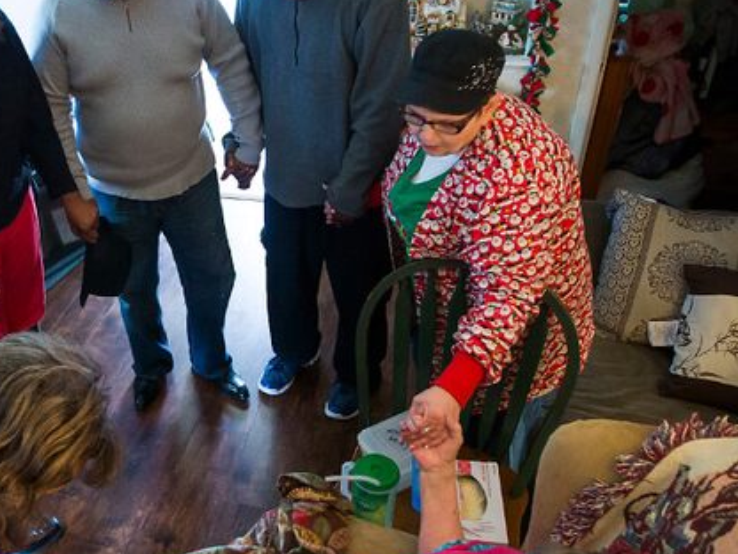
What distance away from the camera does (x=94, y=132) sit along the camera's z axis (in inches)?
83.2

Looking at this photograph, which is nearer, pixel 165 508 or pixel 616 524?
pixel 616 524

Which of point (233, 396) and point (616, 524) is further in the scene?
point (233, 396)

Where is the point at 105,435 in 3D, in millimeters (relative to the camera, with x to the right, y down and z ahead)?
(-361, 217, 889)

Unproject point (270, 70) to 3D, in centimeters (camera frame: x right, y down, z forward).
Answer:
(-31, -62, 216)

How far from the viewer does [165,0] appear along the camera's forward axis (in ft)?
6.60

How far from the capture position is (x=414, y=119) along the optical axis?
57.9 inches

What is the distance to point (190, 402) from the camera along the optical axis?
2599 millimetres

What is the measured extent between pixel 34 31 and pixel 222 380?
137 centimetres

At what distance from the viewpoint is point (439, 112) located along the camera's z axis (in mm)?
1404

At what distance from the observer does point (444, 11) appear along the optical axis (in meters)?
3.35

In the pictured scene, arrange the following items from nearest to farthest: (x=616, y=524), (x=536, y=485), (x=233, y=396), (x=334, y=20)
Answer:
(x=616, y=524)
(x=536, y=485)
(x=334, y=20)
(x=233, y=396)

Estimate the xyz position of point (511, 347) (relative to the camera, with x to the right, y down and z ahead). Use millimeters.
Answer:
(282, 149, 1481)

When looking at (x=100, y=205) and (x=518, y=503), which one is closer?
(x=518, y=503)

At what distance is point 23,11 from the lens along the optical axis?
2.96 meters

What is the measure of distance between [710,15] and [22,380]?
472cm

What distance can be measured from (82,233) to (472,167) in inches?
48.9

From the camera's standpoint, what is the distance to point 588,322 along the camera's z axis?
1.77m

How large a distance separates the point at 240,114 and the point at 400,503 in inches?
54.1

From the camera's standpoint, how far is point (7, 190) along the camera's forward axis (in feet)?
6.23

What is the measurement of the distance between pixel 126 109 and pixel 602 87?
85.1 inches

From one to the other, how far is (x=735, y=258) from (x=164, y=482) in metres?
1.98

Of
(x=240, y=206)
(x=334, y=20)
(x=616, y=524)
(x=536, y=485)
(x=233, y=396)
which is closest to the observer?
(x=616, y=524)
